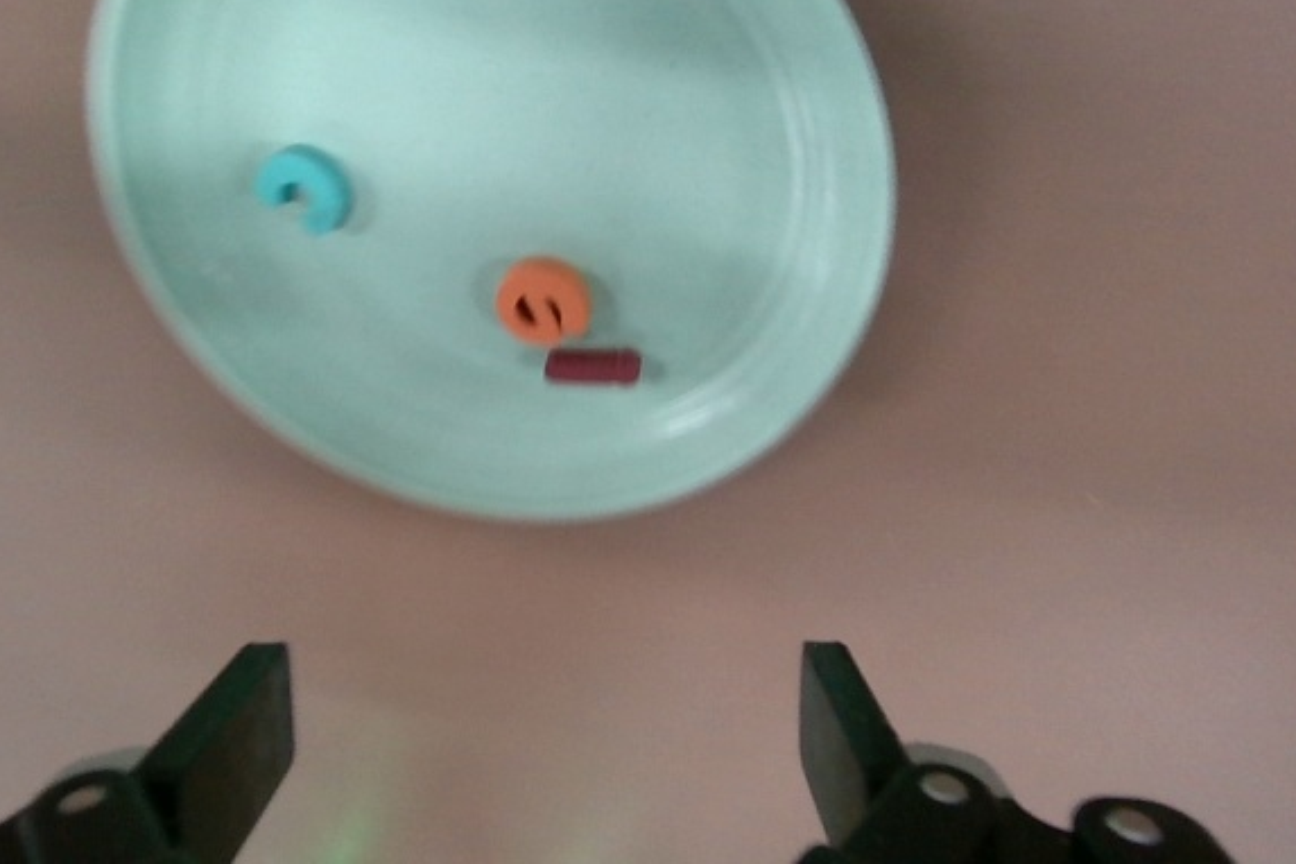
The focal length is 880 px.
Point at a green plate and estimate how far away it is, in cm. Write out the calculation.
Pixel: (553, 53)
Opposite edges: (91, 149), (892, 149)
Apparent span = 892 - 91 = 801 px
Actual span ≈ 19.1 cm
Depth = focal length · actual span / apparent span = 880 · 19.1 / 801 = 21.0 cm
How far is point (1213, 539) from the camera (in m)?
0.27
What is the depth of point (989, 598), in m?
0.30
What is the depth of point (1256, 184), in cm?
21.3
